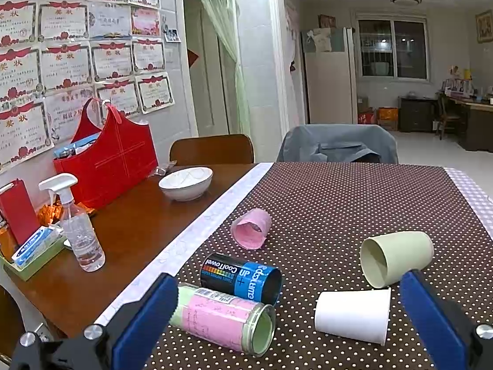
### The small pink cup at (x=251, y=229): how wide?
Approximately 6.6 cm

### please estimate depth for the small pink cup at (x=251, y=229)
Approximately 47.6 cm

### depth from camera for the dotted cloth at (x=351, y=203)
Approximately 62.7 cm

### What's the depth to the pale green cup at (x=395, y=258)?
Approximately 33.4 cm

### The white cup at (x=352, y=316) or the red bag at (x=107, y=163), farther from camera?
The red bag

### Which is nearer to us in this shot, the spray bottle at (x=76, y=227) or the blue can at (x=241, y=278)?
The blue can

